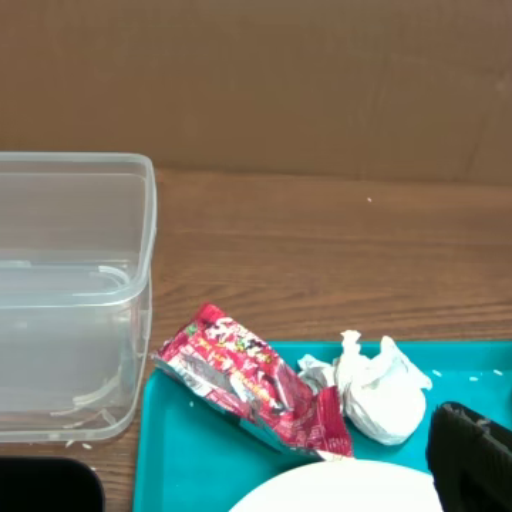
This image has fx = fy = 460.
Q: longest dimension the red wrapper
A: 12.6 cm.
Q: What's the distance to the teal tray from the camera position?
A: 26.2 cm.
Q: Can you tell how far the red wrapper is from the camera?
A: 29.7 cm.
Q: The red wrapper near (x=216, y=356) from the teal tray near (x=204, y=462), distance?
A: 6.5 cm.
